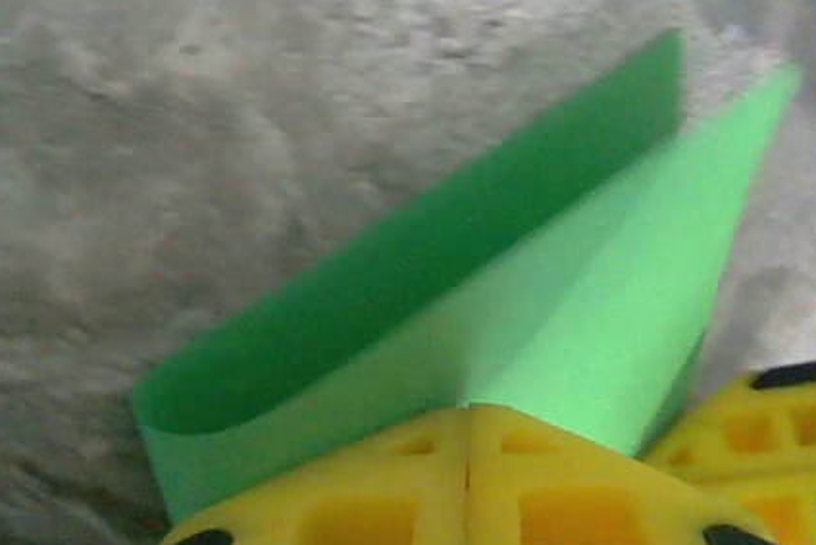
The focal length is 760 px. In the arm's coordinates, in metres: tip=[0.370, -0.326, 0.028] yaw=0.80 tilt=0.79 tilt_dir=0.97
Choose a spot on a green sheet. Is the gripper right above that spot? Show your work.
Green sheet: pixel (545, 284)
Going straight down, the gripper lands at: (412, 416)
Gap right in the picture: about 0.019 m
Gap up in the picture: about 0.015 m
Picture right, in the arm's axes = (cos(yaw), sin(yaw)) = (cos(0.80), sin(0.80)) = (0.697, 0.717)
Picture up, in the arm's axes = (-sin(yaw), cos(yaw)) = (-0.717, 0.697)
Move = gap right * picture right + gap up * picture up = 0.019 * (0.697, 0.717) + 0.015 * (-0.717, 0.697) = (0.002, 0.024) m
Goal = tip + move = (0.370, -0.326) + (0.002, 0.024) = (0.372, -0.302) m
Distance to move = sqrt(0.002^2 + 0.024^2) = 0.024 m
Lined up (within 0.02 m)? 0.024 >= 0.02, so no
